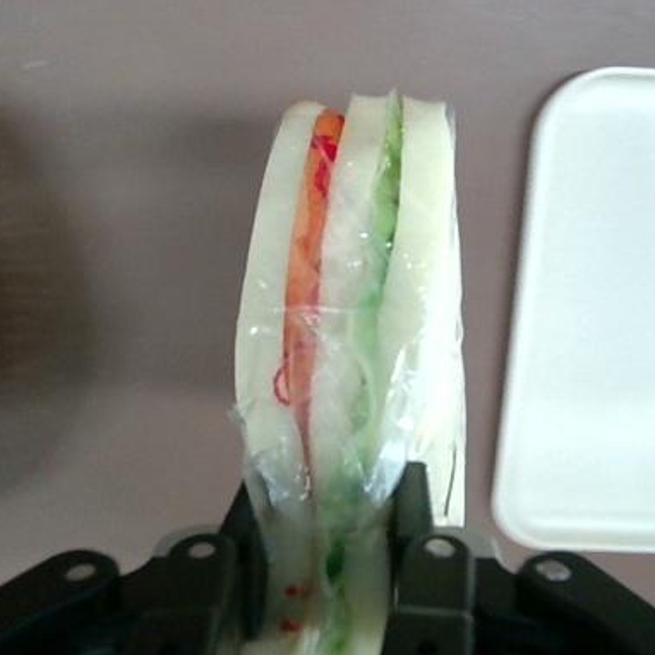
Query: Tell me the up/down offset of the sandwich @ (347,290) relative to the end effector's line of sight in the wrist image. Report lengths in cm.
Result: Up: 5 cm
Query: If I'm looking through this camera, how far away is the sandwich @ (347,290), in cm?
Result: About 14 cm
